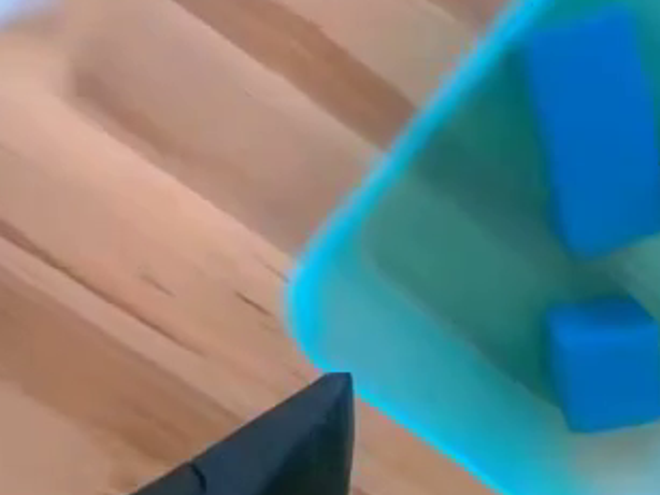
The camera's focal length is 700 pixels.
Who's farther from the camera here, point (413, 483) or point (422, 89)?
Point (413, 483)
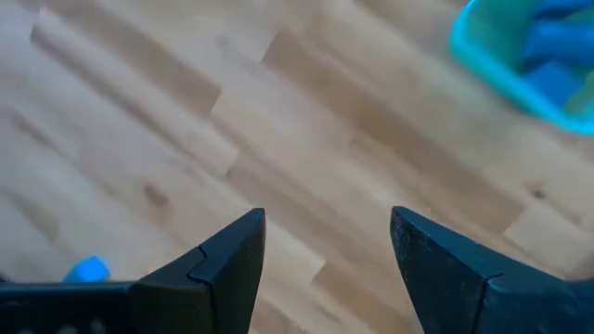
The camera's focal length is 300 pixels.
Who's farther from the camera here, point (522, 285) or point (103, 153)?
Point (103, 153)
